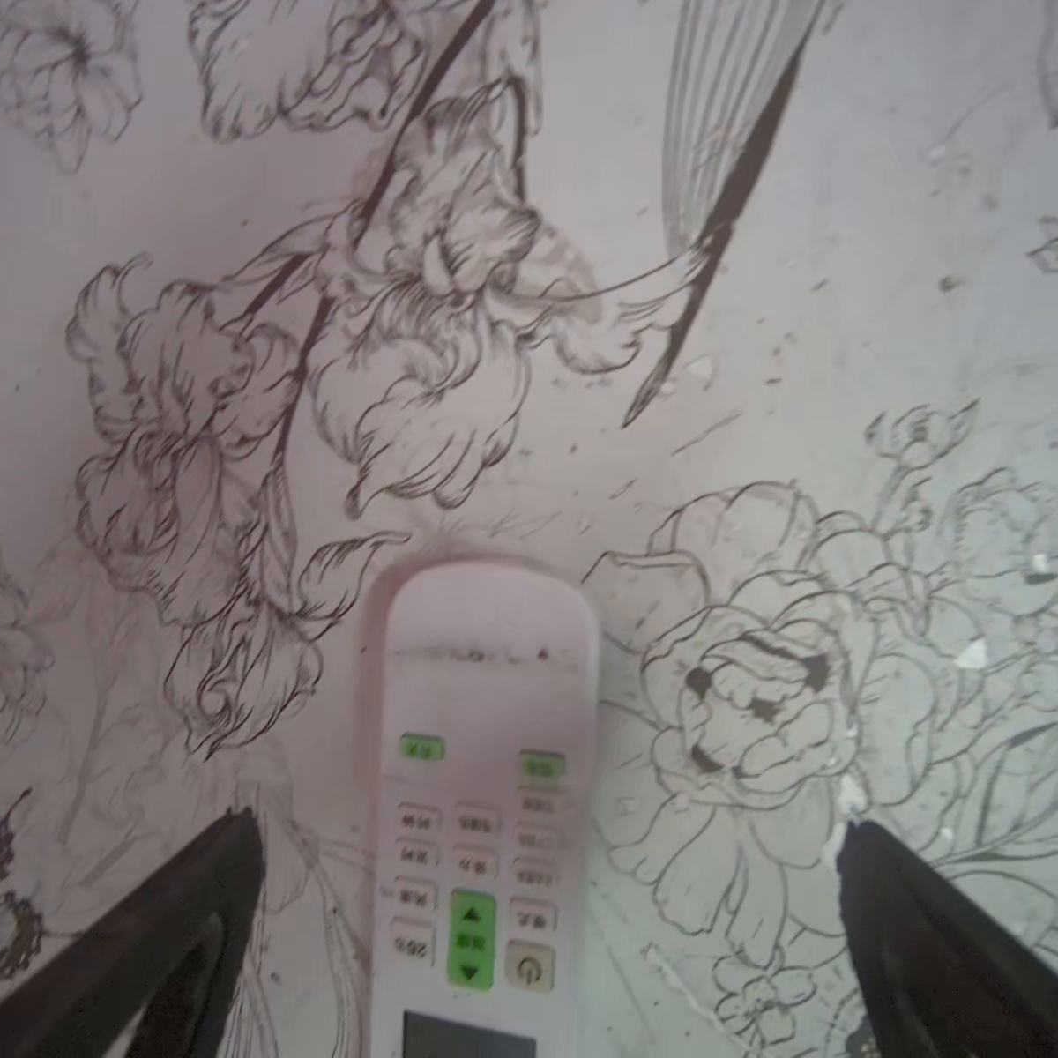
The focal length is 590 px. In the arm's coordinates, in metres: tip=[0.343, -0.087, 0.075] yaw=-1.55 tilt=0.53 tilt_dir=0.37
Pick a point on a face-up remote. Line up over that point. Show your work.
Face-up remote: pixel (493, 641)
Going straight down, the gripper lands at: (580, 749)
Gap right in the picture ≈ -0.021 m
Gap up in the picture ≈ 0.023 m
Picture right, in the arm's axes = (cos(yaw), sin(yaw)) = (cos(-1.55), sin(-1.55)) = (0.021, -1.000)
Picture up, in the arm's axes = (-sin(yaw), cos(yaw)) = (1.000, 0.021)
Move = gap right · picture right + gap up · picture up = -0.021 · (0.021, -1.000) + 0.023 · (1.000, 0.021) = (0.023, 0.021) m
New position = tip + move = (0.343, -0.087) + (0.023, 0.021) = (0.366, -0.066) m
Length of the move = √(0.023² + 0.021²) = 0.031 m
Lined up before moving (within 0.02 m)? 0.031 ≥ 0.02, so no
